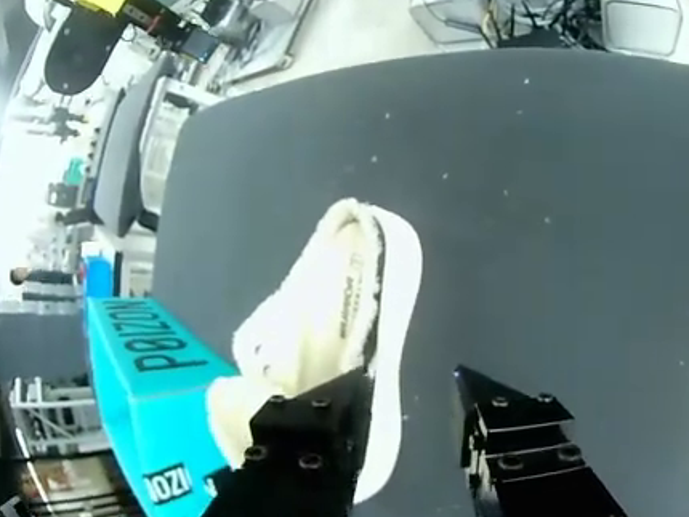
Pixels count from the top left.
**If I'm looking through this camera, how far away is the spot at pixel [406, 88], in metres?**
0.272 m.

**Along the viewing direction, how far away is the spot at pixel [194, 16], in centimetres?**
240.1 cm.

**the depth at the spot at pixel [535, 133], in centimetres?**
19.8 cm.

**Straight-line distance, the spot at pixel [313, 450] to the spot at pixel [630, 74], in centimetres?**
28.3 cm.

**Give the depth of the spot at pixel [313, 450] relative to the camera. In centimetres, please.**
7.3 cm.

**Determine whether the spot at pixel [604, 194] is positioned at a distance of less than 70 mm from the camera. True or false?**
False.

